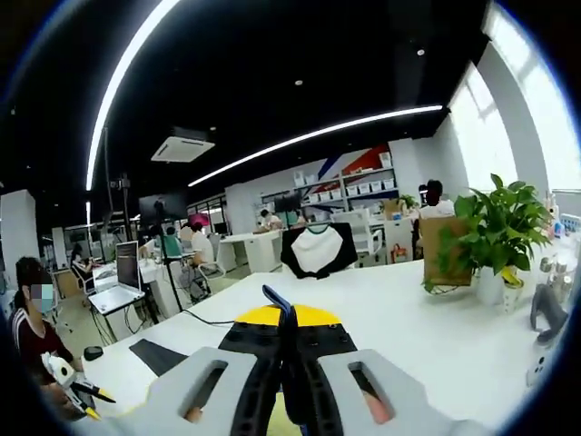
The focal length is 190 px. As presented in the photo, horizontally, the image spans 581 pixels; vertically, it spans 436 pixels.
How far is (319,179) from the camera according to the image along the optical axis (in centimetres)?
537.3

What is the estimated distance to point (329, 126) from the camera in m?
3.344

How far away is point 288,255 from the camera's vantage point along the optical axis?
46.52 inches

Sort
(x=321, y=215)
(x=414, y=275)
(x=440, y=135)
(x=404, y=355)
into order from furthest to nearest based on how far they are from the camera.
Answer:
(x=321, y=215)
(x=440, y=135)
(x=414, y=275)
(x=404, y=355)

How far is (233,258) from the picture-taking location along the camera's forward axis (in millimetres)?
4476

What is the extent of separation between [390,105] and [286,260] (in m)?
3.470

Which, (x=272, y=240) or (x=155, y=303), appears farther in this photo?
(x=272, y=240)

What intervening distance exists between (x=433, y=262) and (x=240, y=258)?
4.422 m

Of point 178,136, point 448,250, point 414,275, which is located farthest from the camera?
point 178,136

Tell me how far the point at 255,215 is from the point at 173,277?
4072mm

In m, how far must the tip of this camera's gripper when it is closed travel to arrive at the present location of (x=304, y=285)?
0.811

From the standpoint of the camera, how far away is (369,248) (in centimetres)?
203.1

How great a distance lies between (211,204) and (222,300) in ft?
18.567

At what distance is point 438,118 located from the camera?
299.4cm

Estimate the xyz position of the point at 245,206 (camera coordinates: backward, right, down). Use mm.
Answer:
(-5953, -1336, -347)

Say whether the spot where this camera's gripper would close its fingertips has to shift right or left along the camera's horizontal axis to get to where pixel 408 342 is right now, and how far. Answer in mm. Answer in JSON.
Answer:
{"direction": "right", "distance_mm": 283}

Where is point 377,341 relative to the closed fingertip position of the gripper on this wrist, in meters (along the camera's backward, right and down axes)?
(-0.247, 0.216, 0.259)

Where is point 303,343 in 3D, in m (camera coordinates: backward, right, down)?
(-0.066, 0.006, 0.051)

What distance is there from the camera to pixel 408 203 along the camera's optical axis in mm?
2534

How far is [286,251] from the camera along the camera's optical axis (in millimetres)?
1202

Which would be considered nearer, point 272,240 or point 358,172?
point 272,240

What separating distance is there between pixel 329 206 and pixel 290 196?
163.6 centimetres

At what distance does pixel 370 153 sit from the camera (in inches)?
182.50

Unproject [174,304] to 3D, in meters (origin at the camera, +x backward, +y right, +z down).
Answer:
(-1.849, -1.366, 1.052)

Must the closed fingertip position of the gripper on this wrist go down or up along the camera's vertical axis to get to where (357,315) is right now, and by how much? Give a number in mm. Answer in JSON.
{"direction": "down", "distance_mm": 258}

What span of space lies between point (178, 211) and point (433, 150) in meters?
5.583

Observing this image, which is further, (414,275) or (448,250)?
(414,275)
